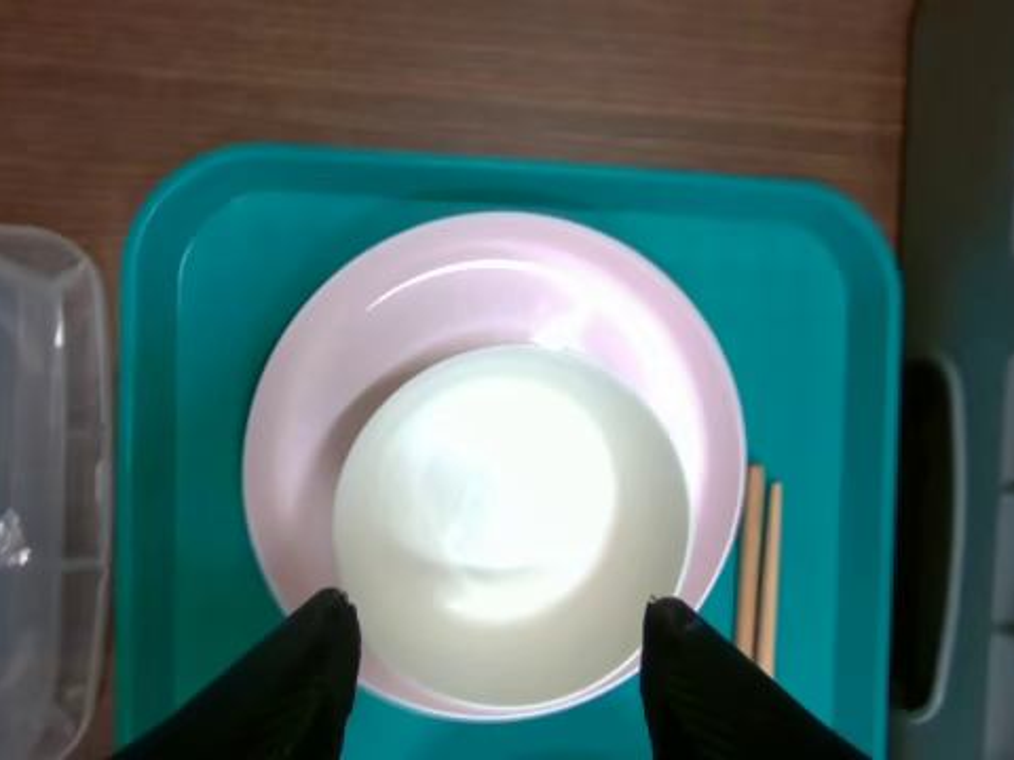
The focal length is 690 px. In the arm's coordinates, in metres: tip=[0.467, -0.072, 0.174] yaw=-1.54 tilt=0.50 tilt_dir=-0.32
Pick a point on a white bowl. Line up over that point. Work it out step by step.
White bowl: at (512, 520)
Where the gripper would land: (416, 471)
Offset right in the image ≈ 0.037 m
Offset up in the image ≈ -0.019 m
Image right, in the arm's axes = (cos(yaw), sin(yaw)) = (cos(-1.54), sin(-1.54)) = (0.031, -1.000)
Image up, in the arm's axes = (-sin(yaw), cos(yaw)) = (1.000, 0.031)
Move = offset right * image right + offset up * image up = 0.037 * (0.031, -1.000) + (-0.019) * (1.000, 0.031) = (-0.018, -0.038) m
Target = tip + move = (0.467, -0.072) + (-0.018, -0.038) = (0.449, -0.110) m
Length of the move = sqrt((-0.018)^2 + (-0.038)^2) = 0.042 m
Lined up to begin with (within 0.02 m)? 0.042 >= 0.02, so no
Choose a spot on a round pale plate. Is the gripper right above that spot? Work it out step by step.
Round pale plate: at (484, 281)
Where the gripper would land: (416, 471)
Offset right in the image ≈ 0.024 m
Offset up in the image ≈ 0.072 m
Image right, in the arm's axes = (cos(yaw), sin(yaw)) = (cos(-1.54), sin(-1.54)) = (0.031, -1.000)
Image up, in the arm's axes = (-sin(yaw), cos(yaw)) = (1.000, 0.031)
Move = offset right * image right + offset up * image up = 0.024 * (0.031, -1.000) + 0.072 * (1.000, 0.031) = (0.073, -0.022) m
Target = tip + move = (0.467, -0.072) + (0.073, -0.022) = (0.540, -0.094) m
Length of the move = sqrt(0.073^2 + (-0.022)^2) = 0.076 m
Lined up (within 0.02 m)? 0.076 >= 0.02, so no
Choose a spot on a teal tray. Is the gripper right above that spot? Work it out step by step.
Teal tray: at (269, 212)
Where the gripper would land: (416, 471)
Offset right in the image ≈ -0.056 m
Offset up in the image ≈ 0.097 m
Image right, in the arm's axes = (cos(yaw), sin(yaw)) = (cos(-1.54), sin(-1.54)) = (0.031, -1.000)
Image up, in the arm's axes = (-sin(yaw), cos(yaw)) = (1.000, 0.031)
Move = offset right * image right + offset up * image up = -0.056 * (0.031, -1.000) + 0.097 * (1.000, 0.031) = (0.095, 0.059) m
Target = tip + move = (0.467, -0.072) + (0.095, 0.059) = (0.562, -0.013) m
Length of the move = sqrt(0.095^2 + 0.059^2) = 0.112 m
Lined up (within 0.02 m)? 0.112 >= 0.02, so no
